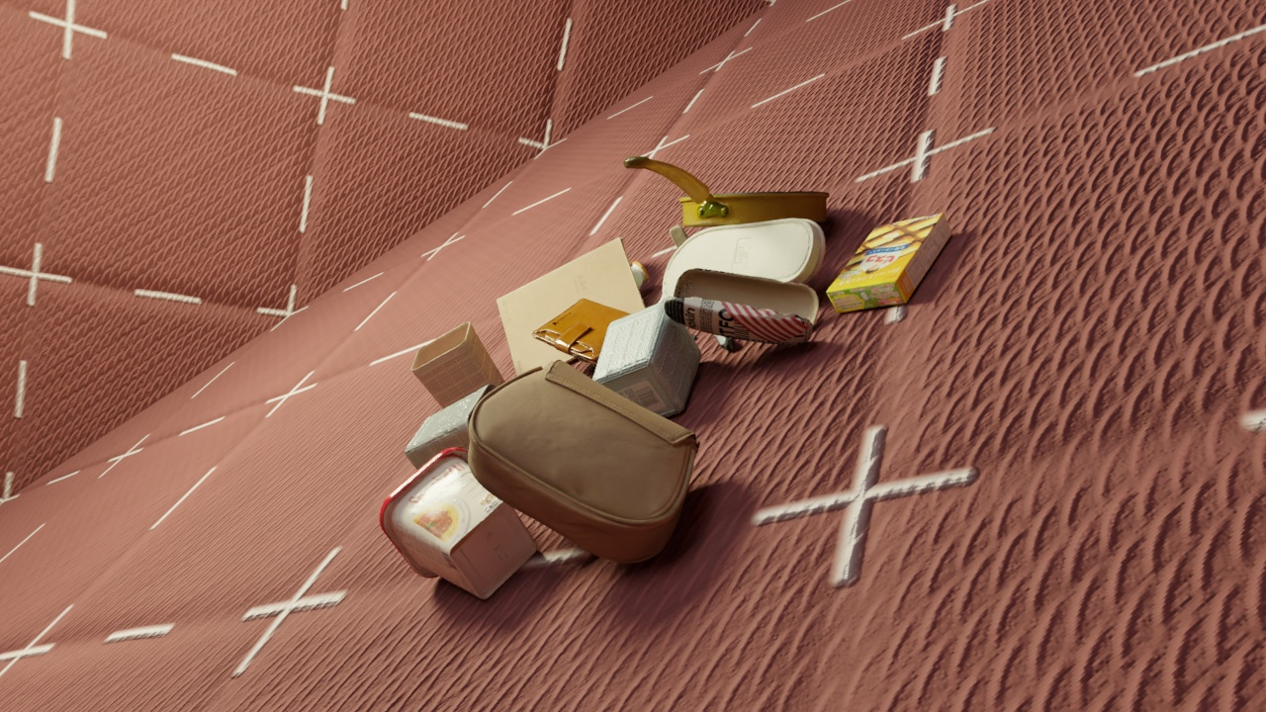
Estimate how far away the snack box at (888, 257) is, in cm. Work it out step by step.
Edges: (834, 309), (943, 213)
Actual span ~ 15.8 cm
Span in pixels = sqrt((943 - 834)**2 + (309 - 213)**2) = 145 px
Focal length ~ 910 px
Depth = focal length * actual span / span in pixels = 910 * 15.8 / 145 = 99.2 cm
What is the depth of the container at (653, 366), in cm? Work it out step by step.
Edges: (663, 304), (633, 401)
Actual span ~ 11.5 cm
Span in pixels = sqrt((663 - 633)**2 + (401 - 304)**2) = 102 px
Depth = focal length * actual span / span in pixels = 910 * 11.5 / 102 = 102.6 cm
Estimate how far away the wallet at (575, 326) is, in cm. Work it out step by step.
Edges: (534, 331), (596, 362)
Actual span ~ 9.2 cm
Span in pixels = sqrt((596 - 534)**2 + (362 - 331)**2) = 69 px
Depth = focal length * actual span / span in pixels = 910 * 9.2 / 69 = 121.3 cm
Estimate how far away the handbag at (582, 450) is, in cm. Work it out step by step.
Edges: (474, 406), (678, 518)
Actual span ~ 21.0 cm
Span in pixels = sqrt((678 - 474)**2 + (518 - 406)**2) = 233 px
Depth = focal length * actual span / span in pixels = 910 * 21.0 / 233 = 82.0 cm
